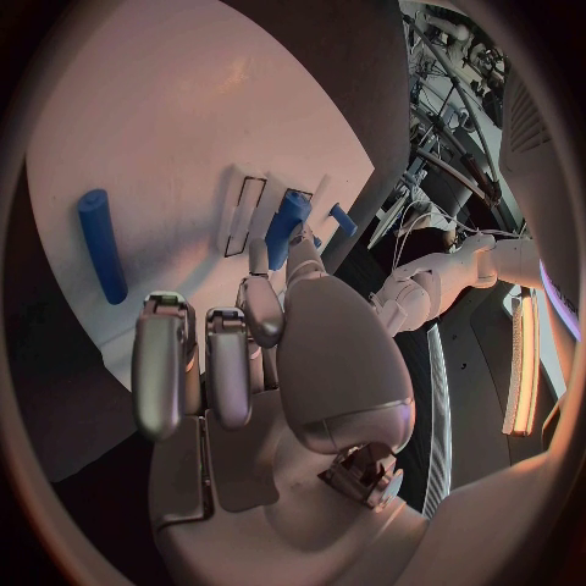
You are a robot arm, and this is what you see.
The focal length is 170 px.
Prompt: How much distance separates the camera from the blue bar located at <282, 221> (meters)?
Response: 0.124 meters

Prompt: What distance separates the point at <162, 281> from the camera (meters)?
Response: 0.098 meters

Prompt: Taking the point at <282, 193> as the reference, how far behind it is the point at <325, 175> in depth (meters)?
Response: 0.051 meters

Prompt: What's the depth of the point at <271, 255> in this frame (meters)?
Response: 0.141 meters

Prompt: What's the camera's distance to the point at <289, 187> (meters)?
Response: 0.111 meters

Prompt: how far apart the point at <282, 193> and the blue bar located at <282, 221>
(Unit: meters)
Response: 0.018 meters

